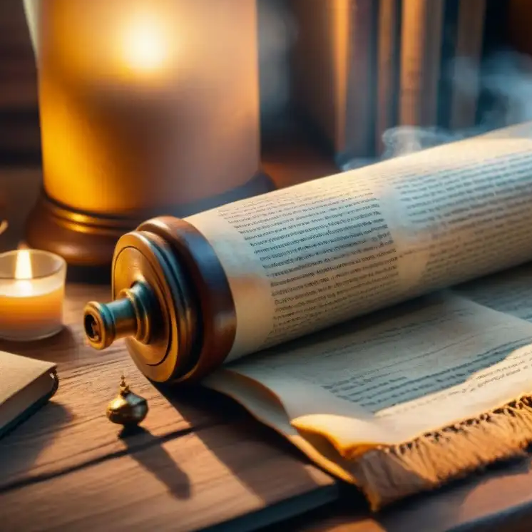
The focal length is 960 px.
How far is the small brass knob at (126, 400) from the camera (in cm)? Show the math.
Edge pixels: (125, 377), (106, 417)
Physical span: about 3.3 cm
Span in the image = sqrt((125 - 106)^2 + (417 - 377)^2) = 44 px
Depth = focal length * physical span / span in the image = 960 * 3.3 / 44 = 72.0 cm
